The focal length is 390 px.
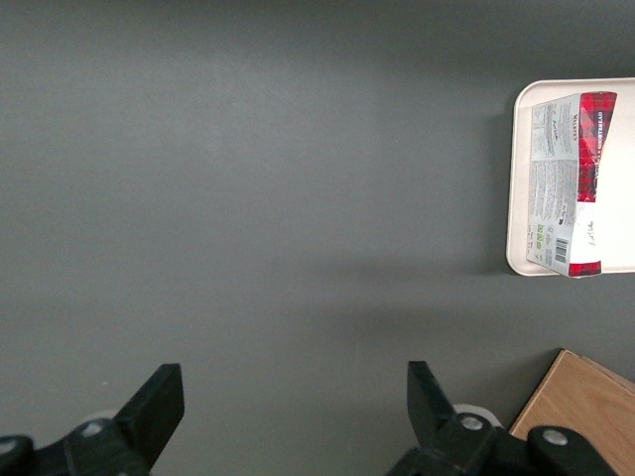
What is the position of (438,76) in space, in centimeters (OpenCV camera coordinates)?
(15.5, -21.9, 50.5)

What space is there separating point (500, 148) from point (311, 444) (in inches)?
20.63

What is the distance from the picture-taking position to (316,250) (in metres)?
0.546

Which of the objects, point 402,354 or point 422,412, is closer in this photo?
point 422,412

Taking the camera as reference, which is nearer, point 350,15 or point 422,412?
point 422,412

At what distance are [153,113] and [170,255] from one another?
19.3 centimetres

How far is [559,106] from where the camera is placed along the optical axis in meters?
0.452

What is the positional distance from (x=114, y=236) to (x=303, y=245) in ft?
0.872

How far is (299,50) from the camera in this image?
1.631ft

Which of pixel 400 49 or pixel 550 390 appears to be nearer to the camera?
pixel 400 49

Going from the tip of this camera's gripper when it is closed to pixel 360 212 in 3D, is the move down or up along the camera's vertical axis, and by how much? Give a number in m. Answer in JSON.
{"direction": "up", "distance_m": 0.095}

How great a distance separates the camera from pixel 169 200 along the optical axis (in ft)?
1.741

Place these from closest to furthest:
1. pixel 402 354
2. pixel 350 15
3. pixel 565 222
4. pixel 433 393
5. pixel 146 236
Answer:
pixel 433 393 < pixel 565 222 < pixel 350 15 < pixel 146 236 < pixel 402 354

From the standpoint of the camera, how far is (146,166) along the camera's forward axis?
522mm

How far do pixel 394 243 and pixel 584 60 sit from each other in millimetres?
344

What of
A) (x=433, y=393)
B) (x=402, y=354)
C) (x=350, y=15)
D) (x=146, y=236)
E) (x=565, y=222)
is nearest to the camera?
(x=433, y=393)

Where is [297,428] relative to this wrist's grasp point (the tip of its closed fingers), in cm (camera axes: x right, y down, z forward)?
(-2.4, 23.7, 43.4)

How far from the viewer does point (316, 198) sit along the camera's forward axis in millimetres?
532

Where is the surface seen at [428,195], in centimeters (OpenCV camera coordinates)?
(14.9, -6.6, 53.3)

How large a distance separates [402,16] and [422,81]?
0.085 meters

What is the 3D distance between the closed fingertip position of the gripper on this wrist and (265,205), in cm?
38.9

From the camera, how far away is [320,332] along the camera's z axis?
1.865 ft

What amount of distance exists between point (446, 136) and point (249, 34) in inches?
11.49

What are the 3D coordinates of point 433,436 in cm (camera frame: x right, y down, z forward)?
(3.3, 5.6, 11.1)

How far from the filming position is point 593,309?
1.861ft

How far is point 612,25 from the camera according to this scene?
0.496 metres

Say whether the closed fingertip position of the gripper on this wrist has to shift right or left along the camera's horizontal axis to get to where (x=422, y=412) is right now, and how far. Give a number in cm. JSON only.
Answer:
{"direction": "right", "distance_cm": 4.6}
